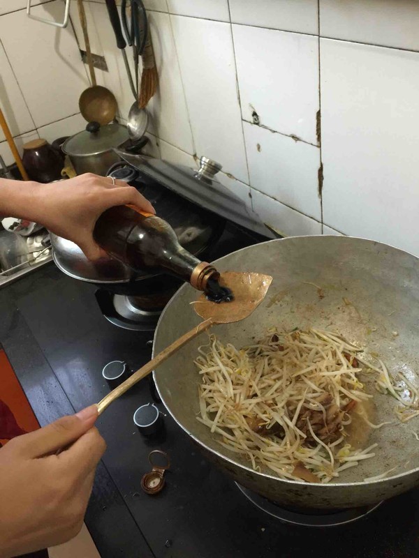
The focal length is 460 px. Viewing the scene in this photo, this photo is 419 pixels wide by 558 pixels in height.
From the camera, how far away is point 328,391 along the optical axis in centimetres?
76

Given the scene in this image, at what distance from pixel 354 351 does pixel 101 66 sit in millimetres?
1217

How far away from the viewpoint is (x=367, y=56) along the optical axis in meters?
0.66

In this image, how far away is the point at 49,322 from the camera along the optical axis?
108 centimetres

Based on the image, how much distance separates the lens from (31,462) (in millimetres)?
483

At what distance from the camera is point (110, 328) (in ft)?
3.42

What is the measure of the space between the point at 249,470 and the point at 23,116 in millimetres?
1434

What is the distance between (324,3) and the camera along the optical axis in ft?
2.23

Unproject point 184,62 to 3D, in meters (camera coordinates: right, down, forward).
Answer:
(-0.06, -0.51, 1.06)

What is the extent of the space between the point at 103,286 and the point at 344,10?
2.03ft

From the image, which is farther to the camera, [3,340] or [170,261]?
[3,340]

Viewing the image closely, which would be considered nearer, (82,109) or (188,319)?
(188,319)

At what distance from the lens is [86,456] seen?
499mm

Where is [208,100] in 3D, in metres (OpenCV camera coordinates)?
(0.00, -0.42, 1.06)

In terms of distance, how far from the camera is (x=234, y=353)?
0.83 metres

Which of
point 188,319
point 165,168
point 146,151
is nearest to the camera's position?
point 188,319

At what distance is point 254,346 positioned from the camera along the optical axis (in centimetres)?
85

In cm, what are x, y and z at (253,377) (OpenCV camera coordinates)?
(8, 17, 80)

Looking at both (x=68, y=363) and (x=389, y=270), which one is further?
(x=68, y=363)

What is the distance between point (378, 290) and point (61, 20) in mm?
1335

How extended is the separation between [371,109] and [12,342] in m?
0.88

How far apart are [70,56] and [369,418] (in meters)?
1.45

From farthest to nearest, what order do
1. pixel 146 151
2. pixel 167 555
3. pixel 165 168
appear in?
pixel 146 151
pixel 165 168
pixel 167 555
